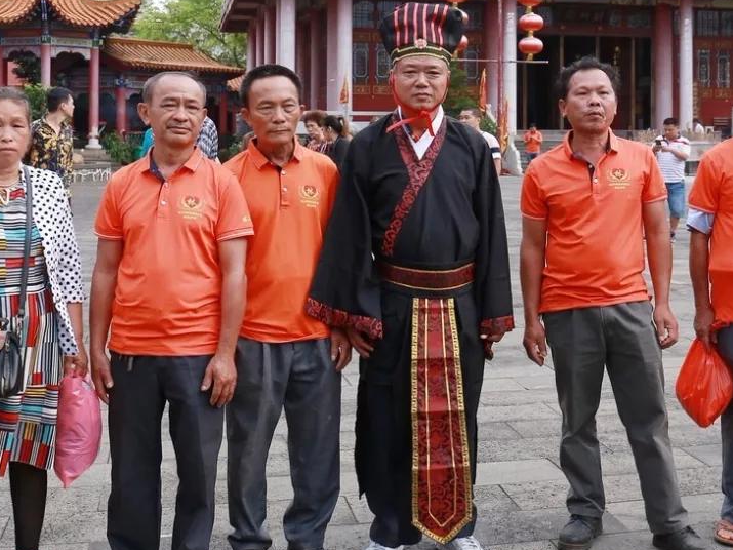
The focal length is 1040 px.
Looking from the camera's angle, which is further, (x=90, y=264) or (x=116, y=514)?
(x=90, y=264)

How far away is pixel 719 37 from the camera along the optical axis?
87.2 feet

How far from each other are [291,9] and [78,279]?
69.4ft

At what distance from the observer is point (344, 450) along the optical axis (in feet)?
15.0

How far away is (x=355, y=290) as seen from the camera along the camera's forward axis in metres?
3.17

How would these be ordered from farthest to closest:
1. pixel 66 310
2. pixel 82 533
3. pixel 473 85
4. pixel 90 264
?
pixel 473 85
pixel 90 264
pixel 82 533
pixel 66 310

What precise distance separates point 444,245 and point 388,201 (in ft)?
0.73

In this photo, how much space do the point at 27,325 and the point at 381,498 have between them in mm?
1207

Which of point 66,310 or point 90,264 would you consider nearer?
point 66,310

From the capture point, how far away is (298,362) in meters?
3.23

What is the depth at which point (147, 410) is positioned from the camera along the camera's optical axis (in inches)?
121

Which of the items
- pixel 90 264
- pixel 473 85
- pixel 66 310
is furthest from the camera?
pixel 473 85

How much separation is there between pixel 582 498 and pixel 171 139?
5.82ft

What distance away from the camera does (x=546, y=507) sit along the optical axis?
3.83 meters

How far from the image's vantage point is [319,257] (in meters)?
3.21

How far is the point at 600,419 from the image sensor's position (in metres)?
4.99

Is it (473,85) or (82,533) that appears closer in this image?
(82,533)

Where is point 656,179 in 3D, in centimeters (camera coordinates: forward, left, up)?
(344, -96, 32)

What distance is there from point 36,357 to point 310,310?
80 centimetres

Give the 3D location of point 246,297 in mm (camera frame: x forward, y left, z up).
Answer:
(3189, 366, -67)

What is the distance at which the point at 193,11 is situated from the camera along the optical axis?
40141 millimetres

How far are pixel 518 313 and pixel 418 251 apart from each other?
513 cm

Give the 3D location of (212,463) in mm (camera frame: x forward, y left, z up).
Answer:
(3135, 460, -563)
